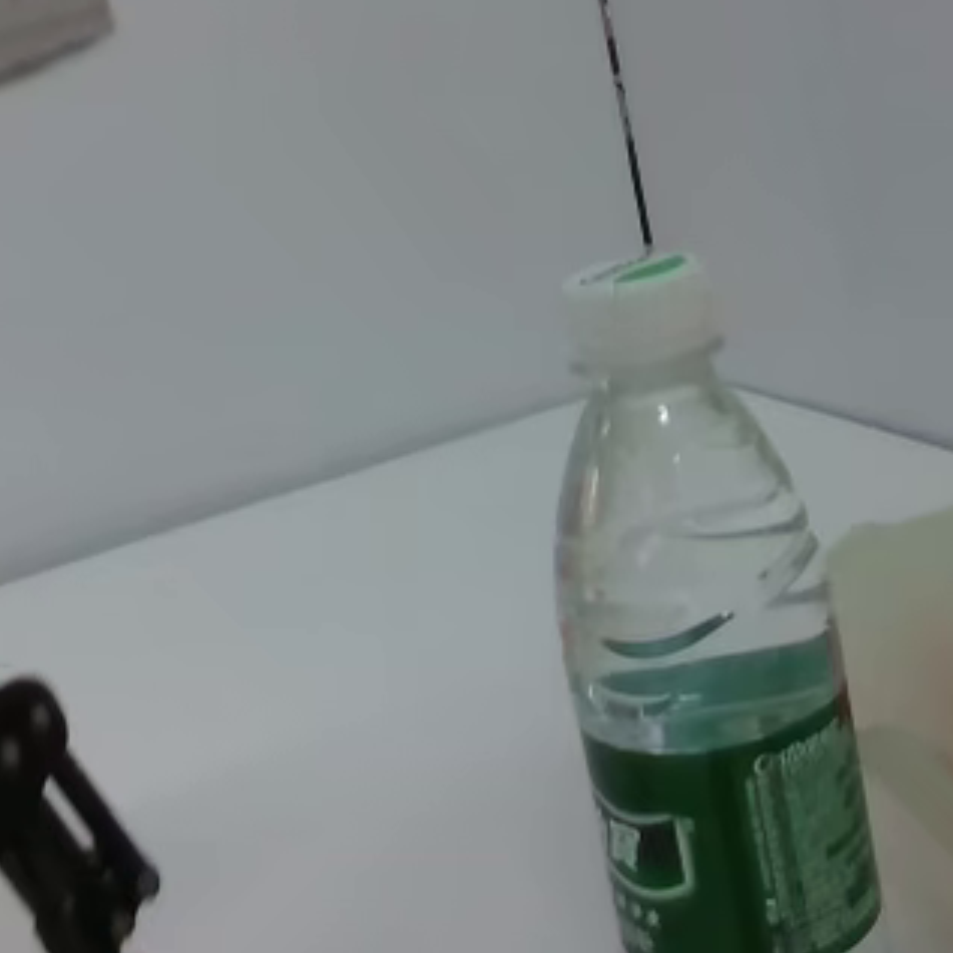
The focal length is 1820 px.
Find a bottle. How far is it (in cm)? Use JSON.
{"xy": [689, 587], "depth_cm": 37.3}
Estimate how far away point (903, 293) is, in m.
0.78
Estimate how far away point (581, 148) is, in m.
0.95
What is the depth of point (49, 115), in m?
0.84
